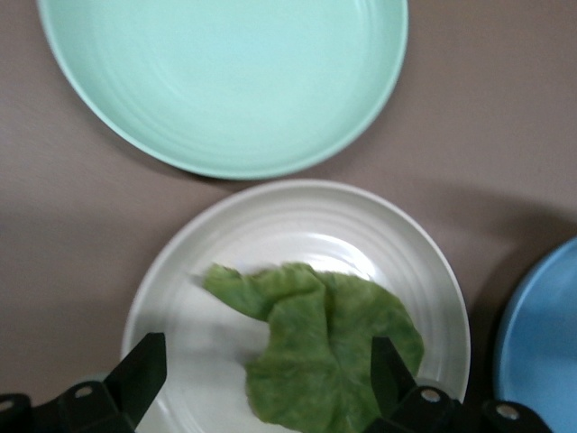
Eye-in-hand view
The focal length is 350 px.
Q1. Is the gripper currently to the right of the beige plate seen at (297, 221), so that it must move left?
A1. no

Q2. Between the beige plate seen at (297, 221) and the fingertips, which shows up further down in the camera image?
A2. The fingertips are further down in the camera image.

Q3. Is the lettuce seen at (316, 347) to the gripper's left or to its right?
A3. Right for the lettuce seen at (316, 347).

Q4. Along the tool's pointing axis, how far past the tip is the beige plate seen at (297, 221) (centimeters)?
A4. Roughly 5.0 cm ahead of the tips.

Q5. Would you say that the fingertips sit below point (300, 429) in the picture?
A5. No.

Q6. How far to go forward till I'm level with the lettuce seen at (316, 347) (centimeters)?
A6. About 2.9 cm.

